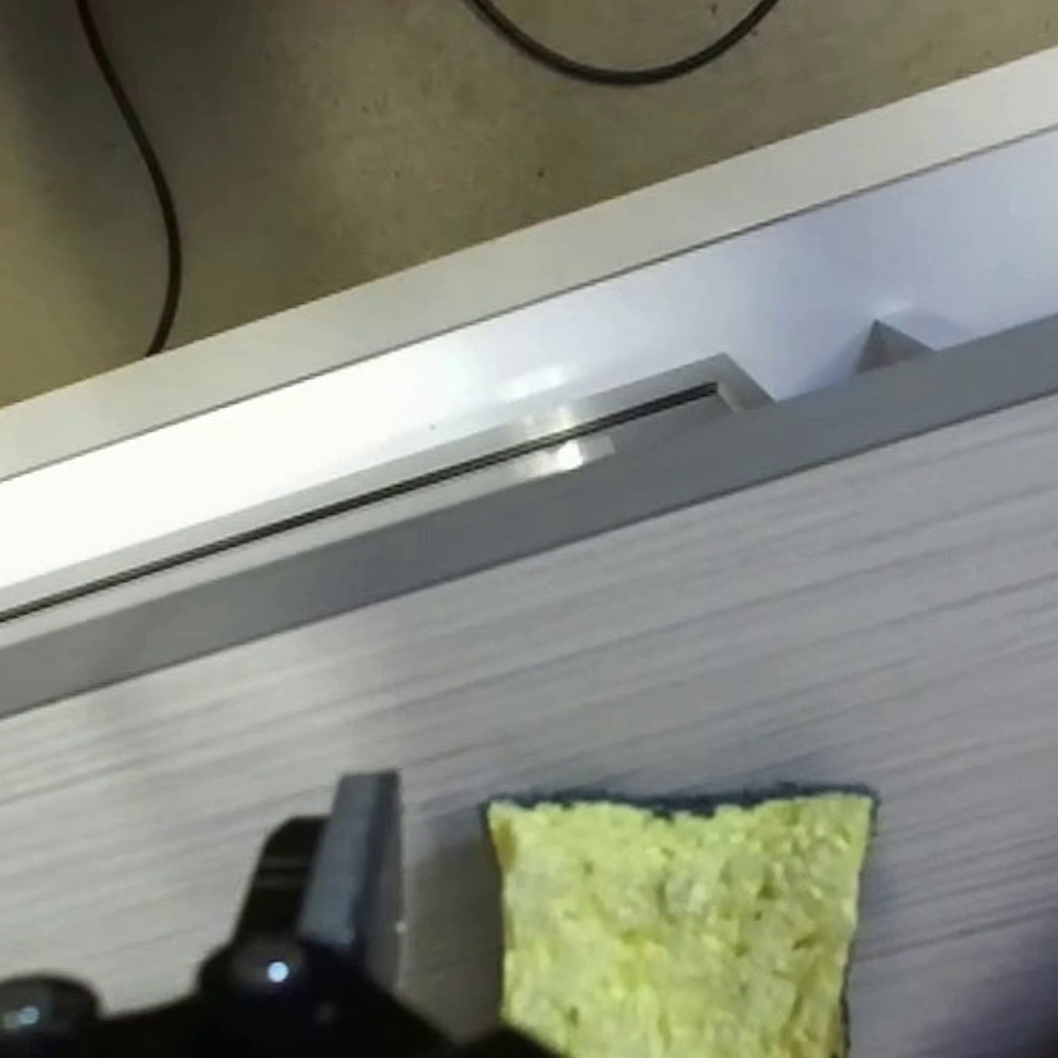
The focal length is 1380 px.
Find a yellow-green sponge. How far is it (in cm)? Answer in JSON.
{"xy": [684, 949], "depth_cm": 18.5}
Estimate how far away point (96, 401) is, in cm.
100.5
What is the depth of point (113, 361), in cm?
107.6
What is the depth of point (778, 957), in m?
0.183
